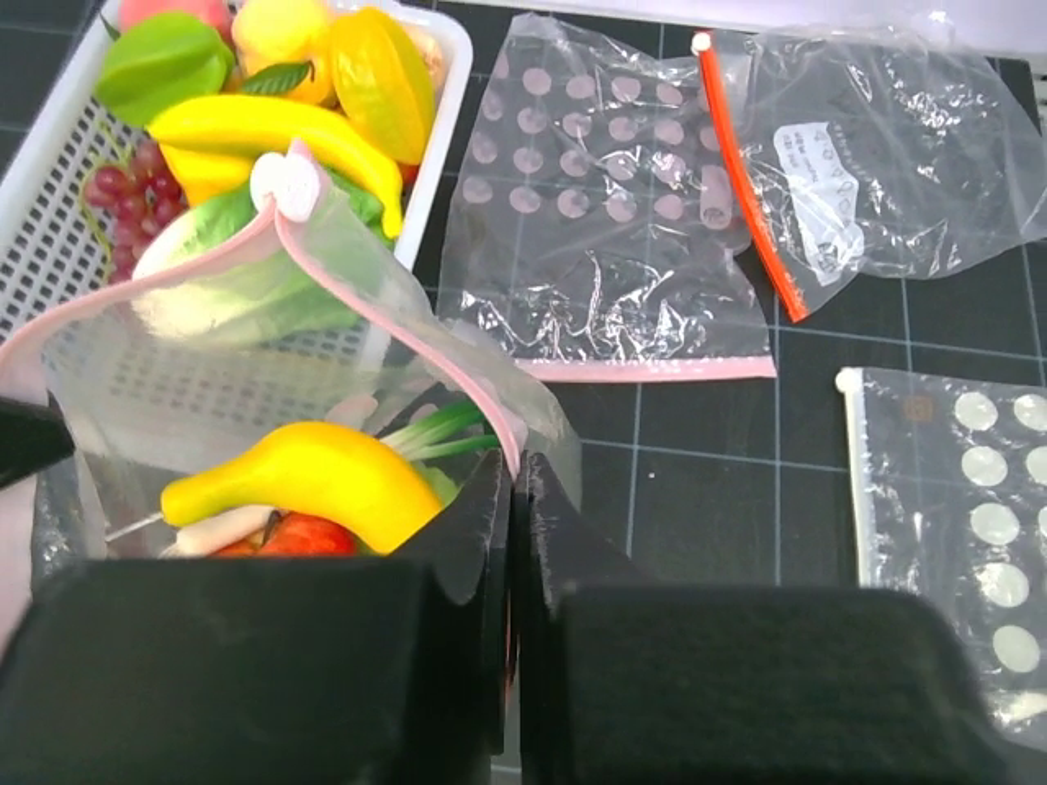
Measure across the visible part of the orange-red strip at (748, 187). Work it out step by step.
Actual size ≈ 23.8 cm
Edge pixels: (699, 52), (797, 320)
Apparent size = sqrt((797 - 699)^2 + (320 - 52)^2) = 285 px
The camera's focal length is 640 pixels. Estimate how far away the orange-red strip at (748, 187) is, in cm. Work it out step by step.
Distance = focal length * actual size / apparent size = 640 * 23.8 / 285 = 53.4 cm
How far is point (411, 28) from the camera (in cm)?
43.9
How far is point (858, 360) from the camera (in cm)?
48.9
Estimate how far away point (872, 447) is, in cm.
45.9
